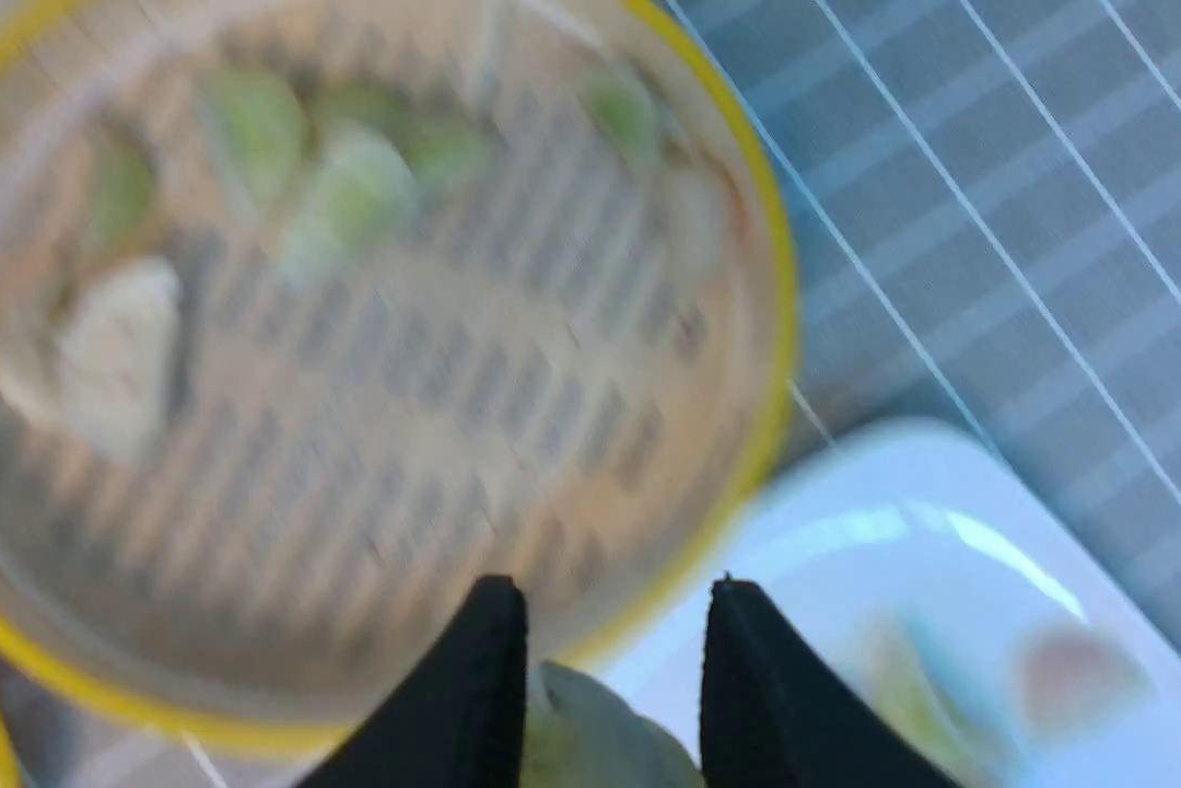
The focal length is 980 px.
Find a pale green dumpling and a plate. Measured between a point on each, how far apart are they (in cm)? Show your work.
Pale green dumpling: at (254, 113), depth ≈ 29.1 cm
Plate: at (900, 529), depth ≈ 34.3 cm
Offset in the image plane ≈ 24.3 cm
Depth offset = 34.3 - 29.1 = 5.2 cm
Total distance = √(offset in the image plane² + depth offset²) = √(24.3² + 5.2²) = 24.9 cm
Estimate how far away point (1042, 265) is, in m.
0.364
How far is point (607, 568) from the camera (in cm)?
30.8
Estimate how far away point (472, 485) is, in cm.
30.9
